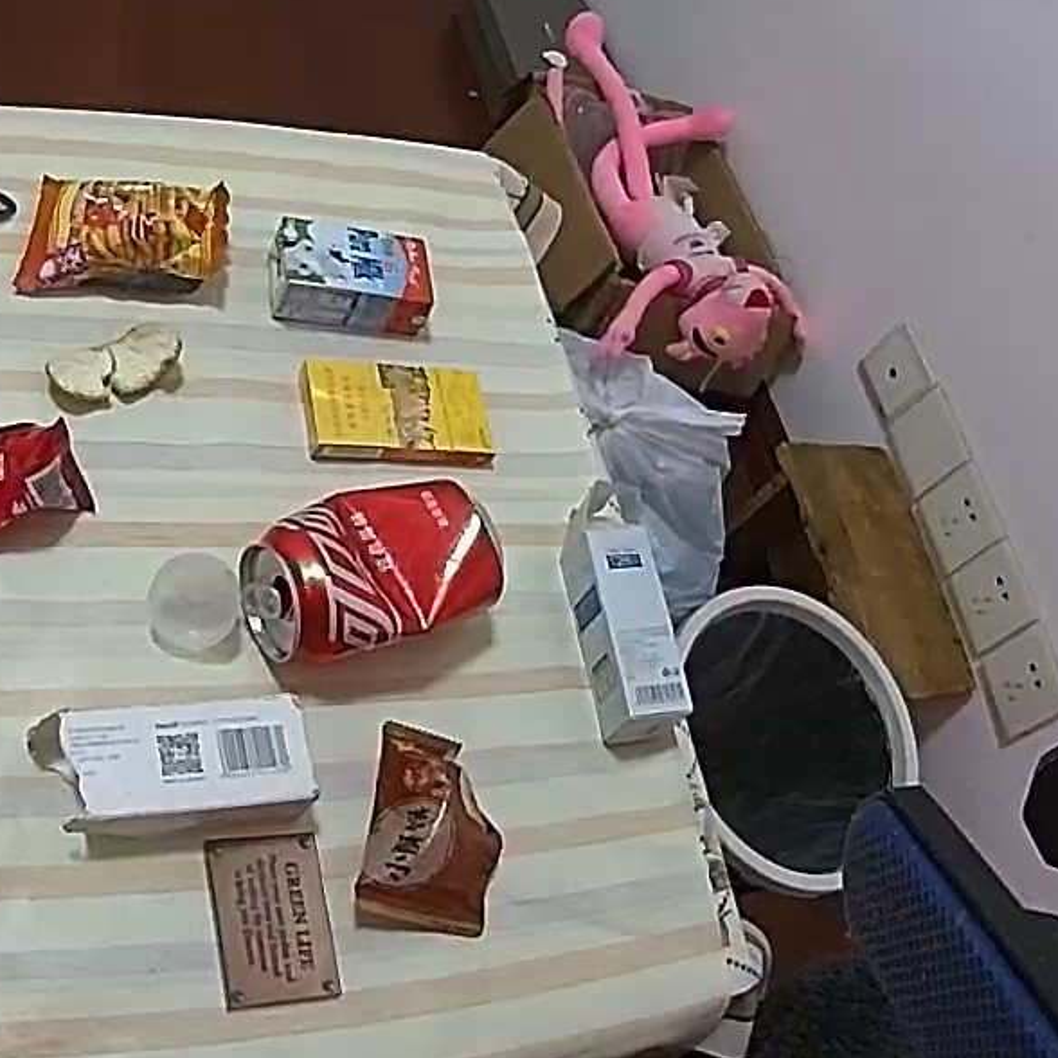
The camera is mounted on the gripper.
Is the orange snack bag near (123, 233) neither left of the centre nor in the exact middle of the photo?
Answer: no
Suppose someone mistakenly exchanged the positions of the black liner and the red wrapper near (20, 481). Would the black liner end up on the right or left of the red wrapper near (20, 481) from this camera's view?
Answer: left
With two side-by-side cameras at this spot, which would have the bigger pixel offset between views: the brown wrapper near (425, 832) or the pink plush toy?
Answer: the brown wrapper
